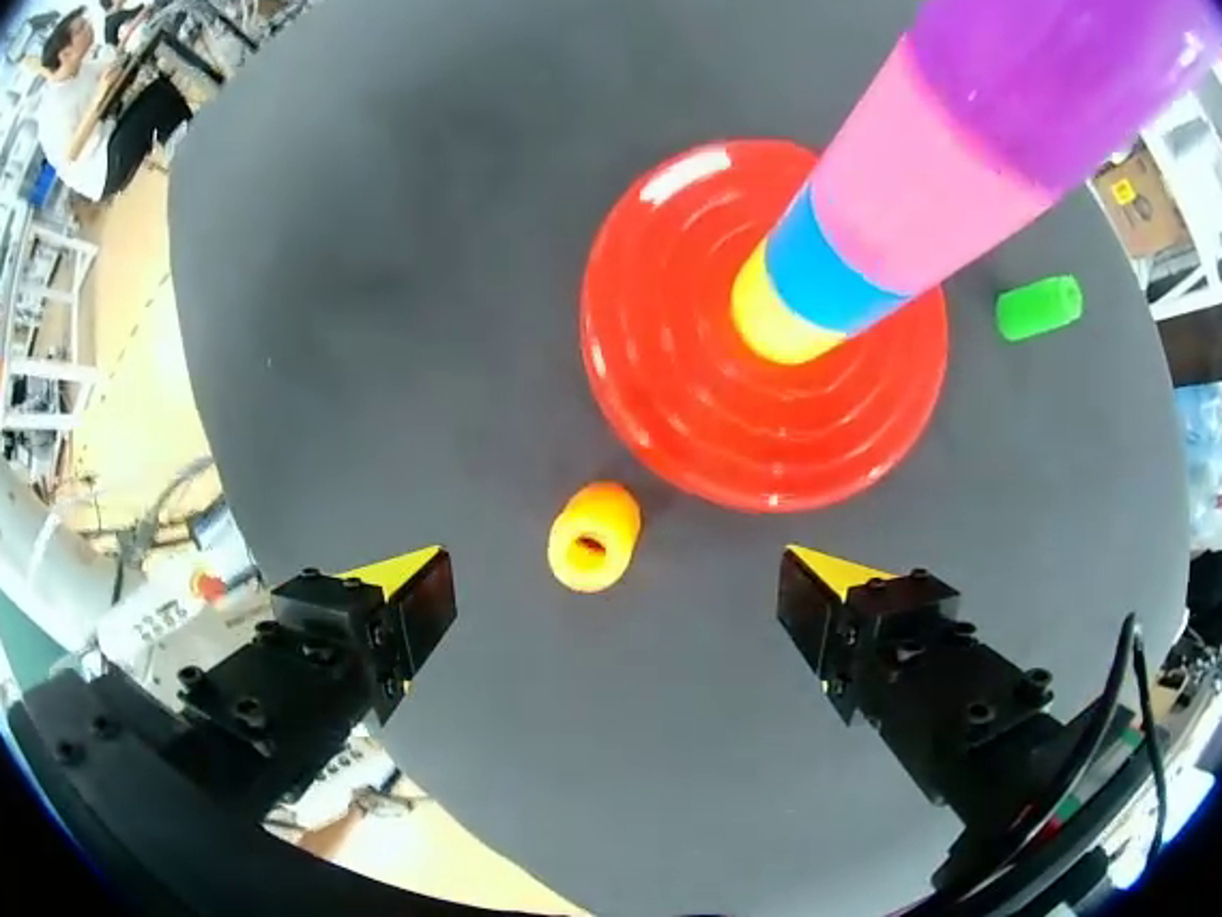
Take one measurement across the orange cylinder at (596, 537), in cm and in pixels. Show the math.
True size ≈ 2.8 cm
Opposite edges: (554, 523), (634, 550)
Size in the image = √((634 − 554)² + (550 − 523)²) = 84 px
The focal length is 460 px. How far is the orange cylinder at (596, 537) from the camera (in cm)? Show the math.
Distance = focal length × true size ÷ size in the image = 460 × 2.8 ÷ 84 = 15.3 cm
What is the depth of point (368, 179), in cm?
21.3
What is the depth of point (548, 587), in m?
0.194
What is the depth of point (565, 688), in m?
0.190
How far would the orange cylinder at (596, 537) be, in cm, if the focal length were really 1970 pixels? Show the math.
Distance = focal length × true size ÷ size in the image = 1970 × 2.8 ÷ 84 = 65.7 cm
